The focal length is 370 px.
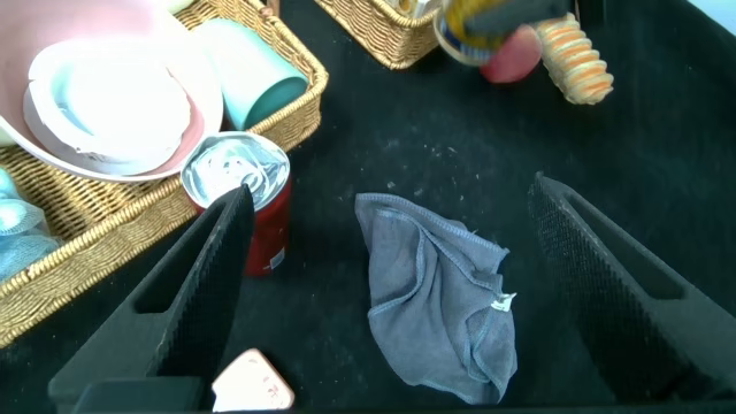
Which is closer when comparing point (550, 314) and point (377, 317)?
point (377, 317)

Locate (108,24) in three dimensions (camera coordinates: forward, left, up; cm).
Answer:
(28.5, 19.5, 14.0)

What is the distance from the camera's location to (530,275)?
0.37m

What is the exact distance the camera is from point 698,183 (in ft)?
1.51

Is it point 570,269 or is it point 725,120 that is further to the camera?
point 725,120

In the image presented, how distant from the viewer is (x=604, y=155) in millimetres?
451

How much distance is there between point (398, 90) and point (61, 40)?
1.013 feet

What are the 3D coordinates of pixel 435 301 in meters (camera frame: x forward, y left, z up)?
(0.314, -0.063, -0.082)

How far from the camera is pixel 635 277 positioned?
3.29 inches

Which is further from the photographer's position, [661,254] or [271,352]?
[661,254]

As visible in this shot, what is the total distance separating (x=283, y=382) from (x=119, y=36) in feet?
0.98

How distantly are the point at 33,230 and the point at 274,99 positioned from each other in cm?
20.0

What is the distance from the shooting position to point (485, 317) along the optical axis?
307 mm

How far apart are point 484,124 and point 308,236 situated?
0.806 ft

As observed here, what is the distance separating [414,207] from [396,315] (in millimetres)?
99

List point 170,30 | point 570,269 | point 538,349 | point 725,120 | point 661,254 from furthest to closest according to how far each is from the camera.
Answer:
1. point 725,120
2. point 661,254
3. point 538,349
4. point 170,30
5. point 570,269

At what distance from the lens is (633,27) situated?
0.55m

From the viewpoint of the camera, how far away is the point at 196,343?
0.07 meters

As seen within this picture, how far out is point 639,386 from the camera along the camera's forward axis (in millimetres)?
75

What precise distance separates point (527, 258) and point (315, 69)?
11.04 inches

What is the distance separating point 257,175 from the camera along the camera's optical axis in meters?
0.20

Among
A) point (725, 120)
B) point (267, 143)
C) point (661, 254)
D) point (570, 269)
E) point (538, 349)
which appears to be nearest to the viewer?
point (570, 269)

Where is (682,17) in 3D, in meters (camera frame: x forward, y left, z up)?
(0.578, -0.506, 0.295)
